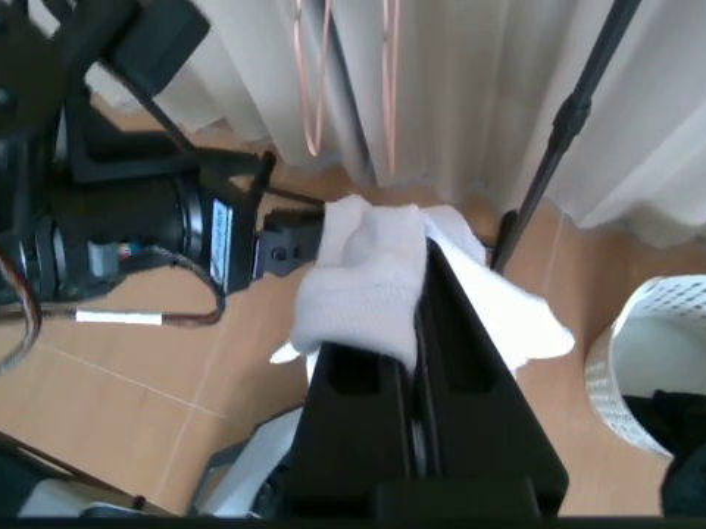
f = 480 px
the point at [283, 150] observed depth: 54.3 inches
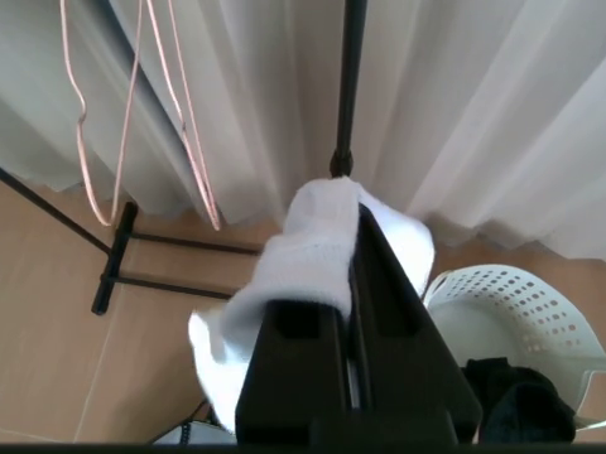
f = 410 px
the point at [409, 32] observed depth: 26.9 inches
